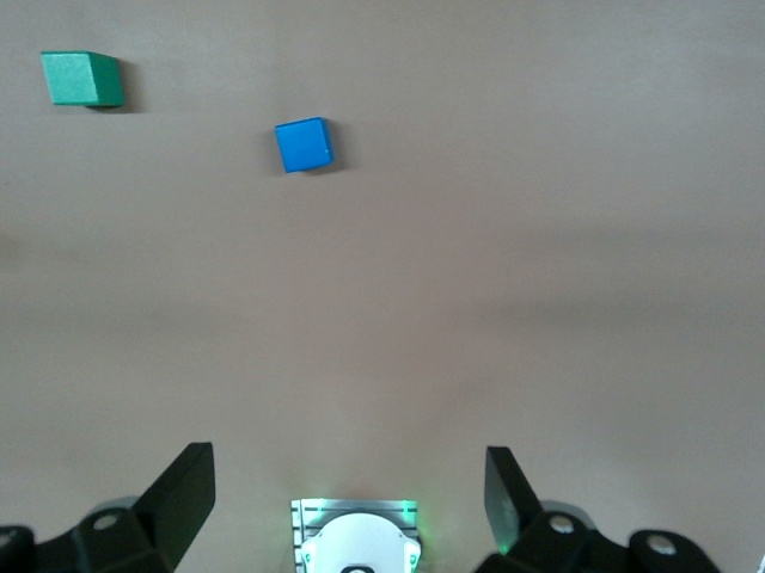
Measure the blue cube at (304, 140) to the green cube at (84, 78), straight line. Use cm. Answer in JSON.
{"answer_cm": 22.5}
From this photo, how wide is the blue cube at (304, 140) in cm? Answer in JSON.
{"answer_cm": 5.3}
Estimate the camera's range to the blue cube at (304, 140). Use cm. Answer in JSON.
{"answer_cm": 48.6}
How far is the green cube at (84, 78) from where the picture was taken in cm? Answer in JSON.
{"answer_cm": 46.0}
